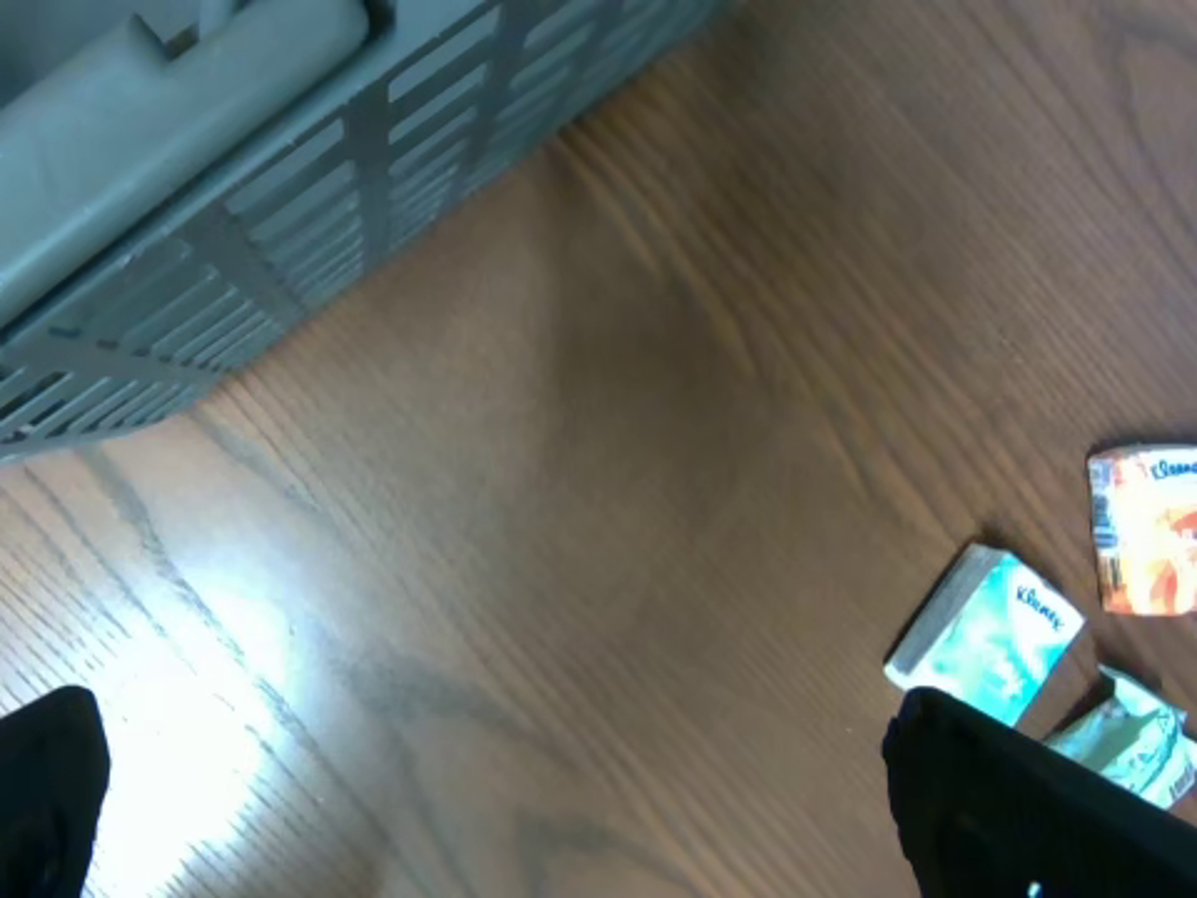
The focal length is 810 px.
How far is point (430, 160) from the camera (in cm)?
21.7
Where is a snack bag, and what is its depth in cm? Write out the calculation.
Pixel: (1163, 485)
Edges: (1156, 448), (1177, 612)
Size in the image = √((1177 − 1156)² + (612 − 448)²) = 165 px
Real size ≈ 7.3 cm
Distance from the camera = focal length × real size ÷ size in the image = 810 × 7.3 ÷ 165 = 35.8 cm
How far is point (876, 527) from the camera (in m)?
0.372
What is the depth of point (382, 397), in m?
0.351
